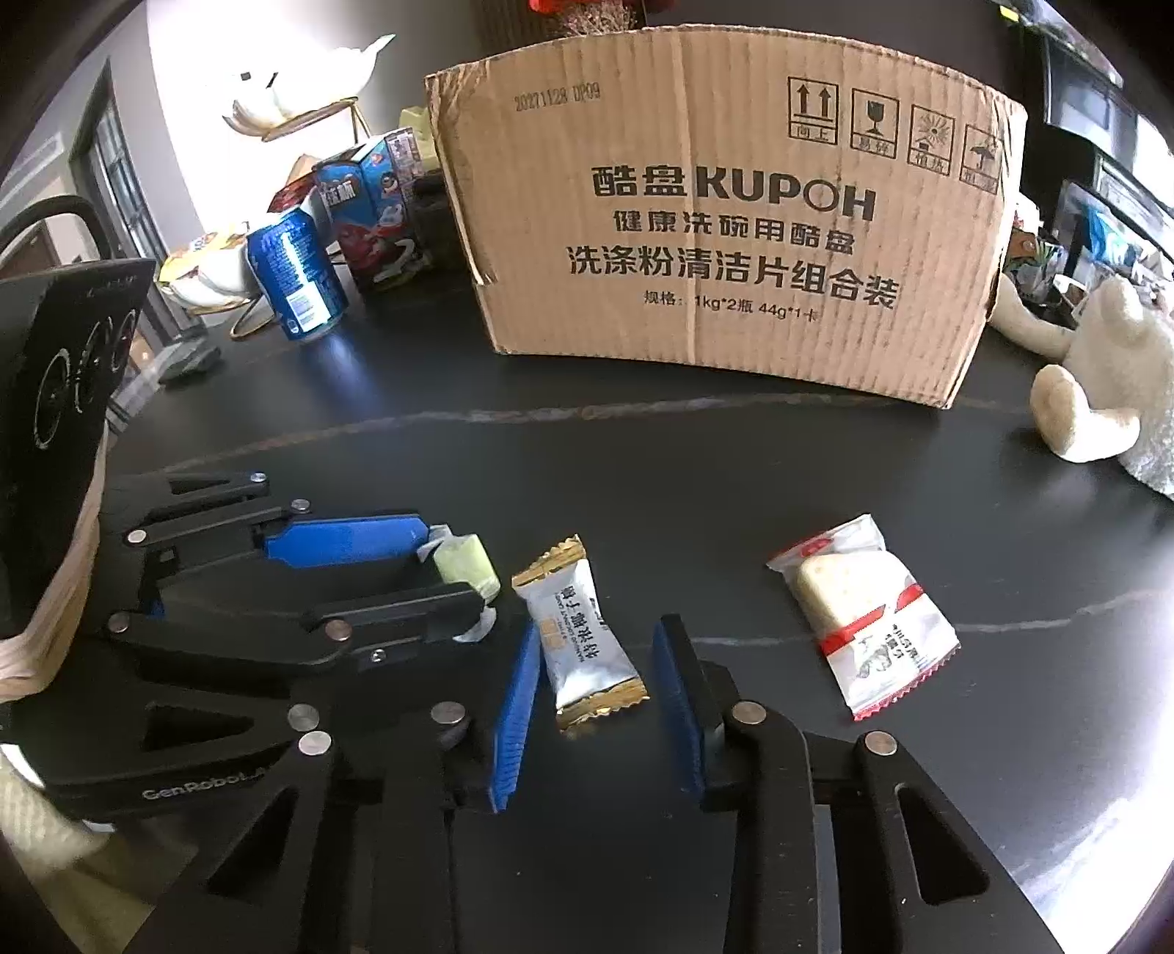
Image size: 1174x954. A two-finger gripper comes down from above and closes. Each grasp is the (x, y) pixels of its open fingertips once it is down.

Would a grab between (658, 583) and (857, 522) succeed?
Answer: No

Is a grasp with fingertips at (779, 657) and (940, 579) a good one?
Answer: Yes

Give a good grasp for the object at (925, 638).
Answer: [[751, 665], [946, 561]]

